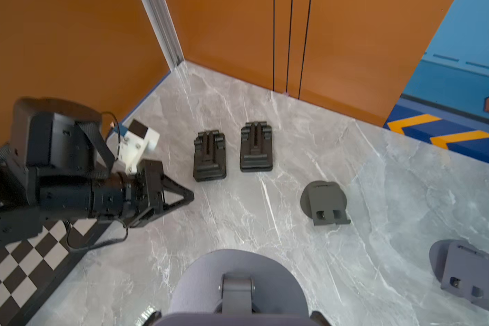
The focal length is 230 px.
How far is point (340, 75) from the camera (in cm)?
48.9
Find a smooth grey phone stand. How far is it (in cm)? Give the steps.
Pixel: (463, 267)
Edge pixels: (455, 295), (477, 249)
Size in pixels = √((477 - 455)² + (295 - 249)²) = 51 px
Actual size ≈ 8.0 cm
Distance from the camera = focal length × actual size / size in pixels = 230 × 8.0 / 51 = 36.1 cm
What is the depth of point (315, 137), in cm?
52.3
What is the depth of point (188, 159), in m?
0.543
